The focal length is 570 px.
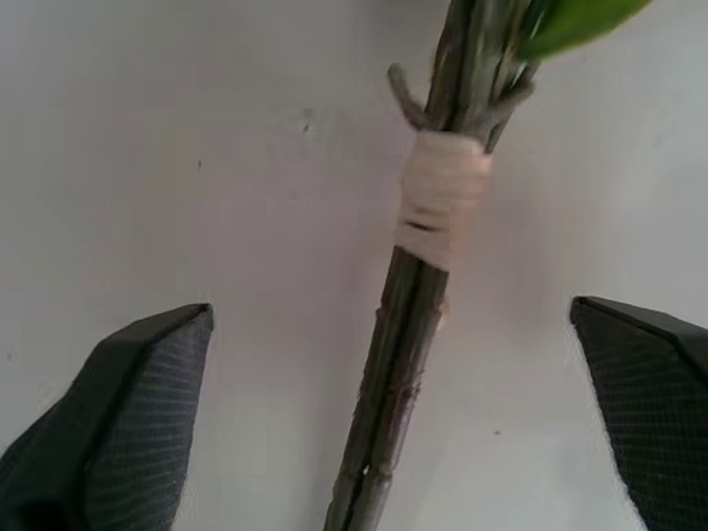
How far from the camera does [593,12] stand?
0.306ft

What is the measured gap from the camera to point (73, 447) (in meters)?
0.061

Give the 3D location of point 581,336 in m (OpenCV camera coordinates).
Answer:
(0.041, 0.013, 0.101)

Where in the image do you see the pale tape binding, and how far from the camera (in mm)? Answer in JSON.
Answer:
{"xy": [441, 200], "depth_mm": 100}

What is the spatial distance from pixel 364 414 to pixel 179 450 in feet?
0.127

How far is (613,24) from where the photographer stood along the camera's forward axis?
0.315 feet

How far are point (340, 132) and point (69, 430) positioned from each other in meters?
0.083

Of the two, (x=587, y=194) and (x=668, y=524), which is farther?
(x=587, y=194)

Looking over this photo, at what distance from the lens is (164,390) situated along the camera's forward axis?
79mm

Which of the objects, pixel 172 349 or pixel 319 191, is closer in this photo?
pixel 172 349

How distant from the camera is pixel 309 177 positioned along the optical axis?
0.415 feet

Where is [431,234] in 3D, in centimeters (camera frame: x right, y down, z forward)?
(1.4, -0.6, 10.3)

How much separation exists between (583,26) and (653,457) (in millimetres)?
69

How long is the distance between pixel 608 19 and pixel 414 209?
0.149 ft

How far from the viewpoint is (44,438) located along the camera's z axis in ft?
0.204

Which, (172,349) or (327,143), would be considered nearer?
(172,349)

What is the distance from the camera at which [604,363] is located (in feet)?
0.307

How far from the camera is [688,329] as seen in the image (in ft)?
0.256
